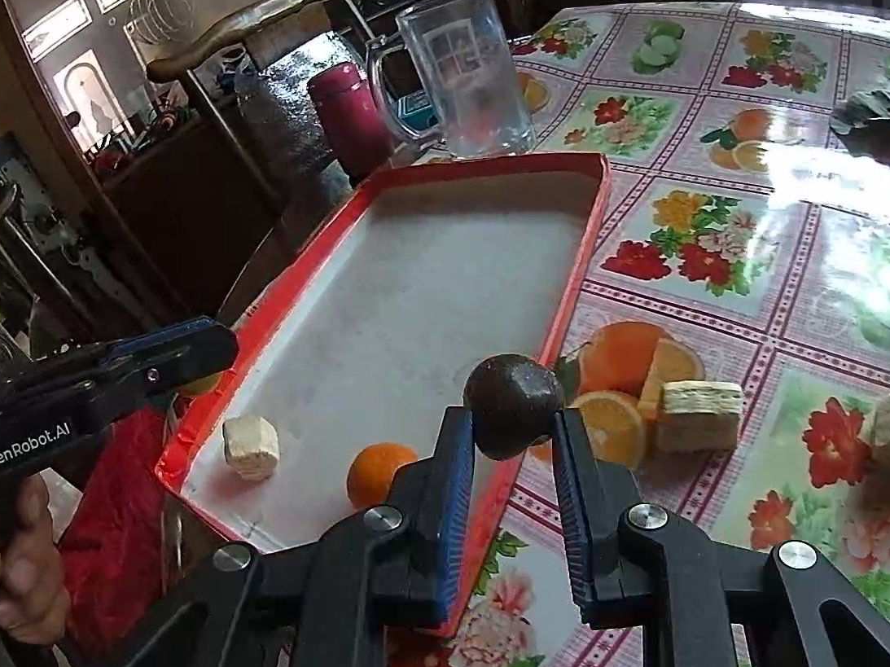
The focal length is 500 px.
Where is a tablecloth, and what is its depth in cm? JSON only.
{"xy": [806, 253], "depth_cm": 25.1}
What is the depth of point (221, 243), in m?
1.123
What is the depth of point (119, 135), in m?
0.998
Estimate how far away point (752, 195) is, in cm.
29.9
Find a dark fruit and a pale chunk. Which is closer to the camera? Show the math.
Dark fruit: pixel (513, 403), depth ~ 12.1 cm
Pale chunk: pixel (251, 447), depth ~ 22.9 cm
Comparison: 12.1 < 22.9
Closer to the camera: dark fruit
